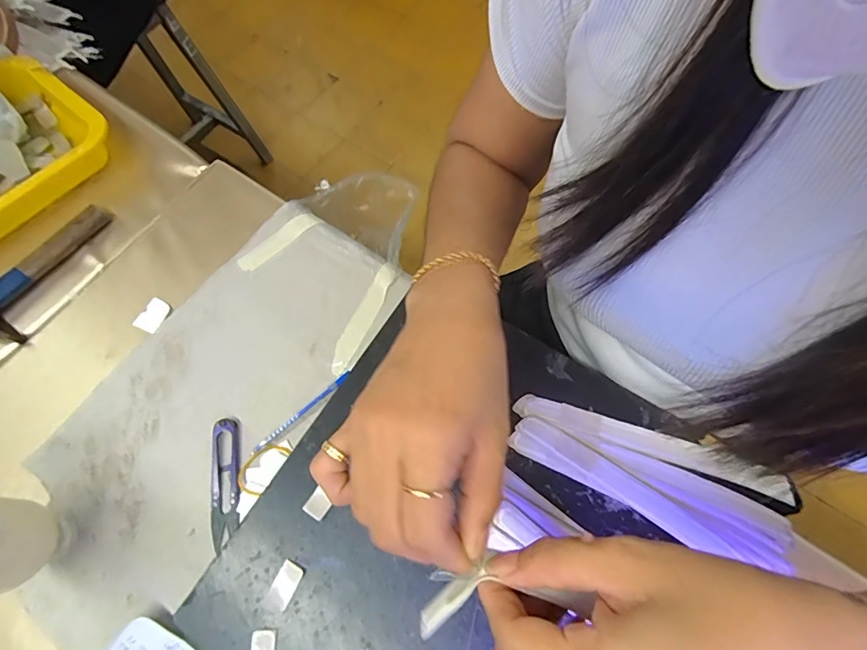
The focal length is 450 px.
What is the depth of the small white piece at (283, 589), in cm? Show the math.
Edge pixels: (295, 563), (271, 611)
True span ≈ 3.6 cm
Apparent span = √((295 - 271)² + (611 - 563)²) = 54 px
Depth = focal length × true span / apparent span = 450 × 3.6 / 54 = 30.0 cm
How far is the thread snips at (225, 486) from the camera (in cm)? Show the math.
Edge pixels: (221, 419), (221, 552)
True span ≈ 10.8 cm
Apparent span = 552 - 419 = 133 px
Depth = focal length × true span / apparent span = 450 × 10.8 / 133 = 36.5 cm
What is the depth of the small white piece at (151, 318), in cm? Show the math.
Edge pixels: (165, 301), (141, 330)
True span ≈ 3.5 cm
Apparent span = √((165 - 141)² + (330 - 301)²) = 38 px
Depth = focal length × true span / apparent span = 450 × 3.5 / 38 = 41.4 cm
